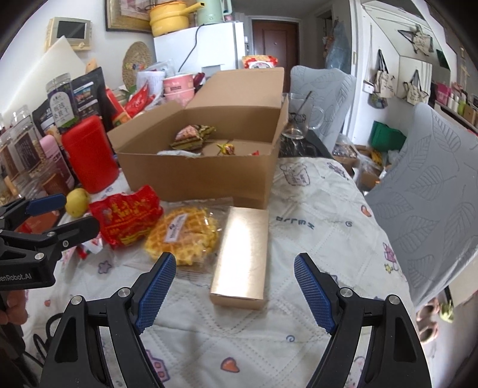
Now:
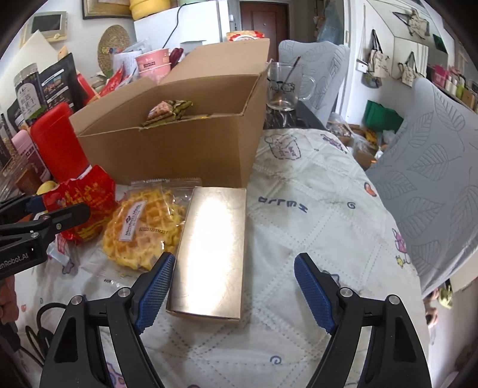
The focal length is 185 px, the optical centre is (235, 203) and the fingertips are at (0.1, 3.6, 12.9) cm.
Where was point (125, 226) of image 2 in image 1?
[170, 232]
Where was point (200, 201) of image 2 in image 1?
[234, 218]
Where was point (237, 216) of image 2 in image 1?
[262, 229]
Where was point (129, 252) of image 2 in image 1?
[173, 250]
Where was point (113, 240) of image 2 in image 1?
[157, 242]
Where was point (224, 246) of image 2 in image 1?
[251, 251]
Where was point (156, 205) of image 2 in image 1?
[195, 217]
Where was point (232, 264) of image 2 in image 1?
[258, 263]
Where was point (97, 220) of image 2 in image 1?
[140, 230]
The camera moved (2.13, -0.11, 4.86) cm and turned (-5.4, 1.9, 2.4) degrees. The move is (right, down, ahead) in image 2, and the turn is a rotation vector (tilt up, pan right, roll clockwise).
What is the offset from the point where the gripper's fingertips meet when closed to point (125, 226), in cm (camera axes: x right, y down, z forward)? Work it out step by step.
In image 1: (170, 232)
Lens distortion: too large to triangulate
Depth by eye ≈ 14.1 cm
Right of the camera ≈ -9.6 cm
Down from the camera ≈ 2.0 cm
Offset = (right, down, depth) − fingertips = (-9.6, 2.0, 14.1) − (0.1, 3.6, 12.9) = (-9.7, -1.6, 1.2) cm
Between the fingers? no
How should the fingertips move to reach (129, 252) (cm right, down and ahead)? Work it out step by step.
In image 1: (173, 250)
Lens distortion: too large to triangulate
Depth by eye ≈ 12.9 cm
Right of the camera ≈ -8.6 cm
Down from the camera ≈ 3.9 cm
Offset = (right, down, depth) − fingertips = (-8.6, 3.9, 12.9) − (0.1, 3.6, 12.9) = (-8.7, 0.3, 0.0) cm
Between the fingers? no
